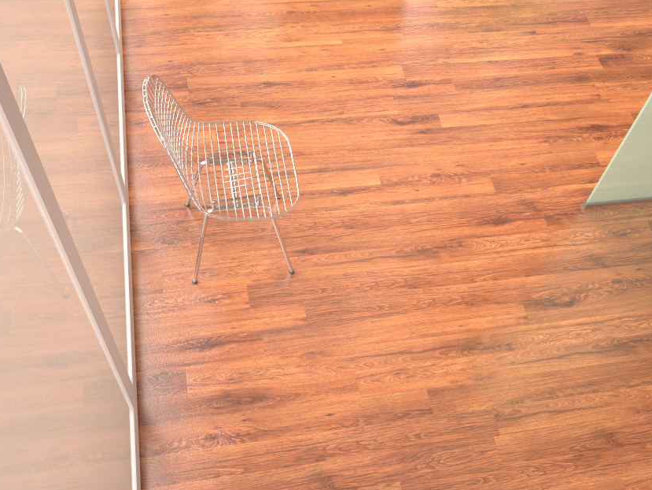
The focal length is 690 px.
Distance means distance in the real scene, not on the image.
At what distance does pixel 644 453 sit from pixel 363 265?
4.79ft

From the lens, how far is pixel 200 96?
3853mm

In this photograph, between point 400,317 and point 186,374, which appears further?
point 400,317

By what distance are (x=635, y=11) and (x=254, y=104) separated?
258 cm

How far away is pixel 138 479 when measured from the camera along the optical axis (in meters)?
2.52

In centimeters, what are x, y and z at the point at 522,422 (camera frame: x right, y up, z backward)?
(83, -74, -285)

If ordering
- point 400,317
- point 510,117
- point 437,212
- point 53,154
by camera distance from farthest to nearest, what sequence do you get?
point 510,117
point 437,212
point 400,317
point 53,154

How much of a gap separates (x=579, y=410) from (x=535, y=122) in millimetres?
1715

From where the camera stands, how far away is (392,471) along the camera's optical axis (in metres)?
2.69

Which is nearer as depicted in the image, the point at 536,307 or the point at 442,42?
the point at 536,307

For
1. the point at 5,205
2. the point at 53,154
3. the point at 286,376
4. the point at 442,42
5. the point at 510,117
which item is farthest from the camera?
the point at 442,42

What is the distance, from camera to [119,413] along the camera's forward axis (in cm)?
236

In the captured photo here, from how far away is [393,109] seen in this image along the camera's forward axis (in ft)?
12.8

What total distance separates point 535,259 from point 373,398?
1111 mm

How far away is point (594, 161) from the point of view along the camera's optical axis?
12.4ft

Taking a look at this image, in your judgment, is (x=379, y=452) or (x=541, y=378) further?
(x=541, y=378)

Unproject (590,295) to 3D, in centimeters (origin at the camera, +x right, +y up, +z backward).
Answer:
(125, -24, -326)

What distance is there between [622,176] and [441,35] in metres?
1.48

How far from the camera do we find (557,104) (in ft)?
13.2

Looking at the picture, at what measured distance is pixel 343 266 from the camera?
3259 mm

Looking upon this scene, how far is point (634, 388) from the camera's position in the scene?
298 centimetres

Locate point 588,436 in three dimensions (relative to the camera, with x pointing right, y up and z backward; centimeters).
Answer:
(110, -80, -283)

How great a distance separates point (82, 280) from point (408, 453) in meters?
1.47
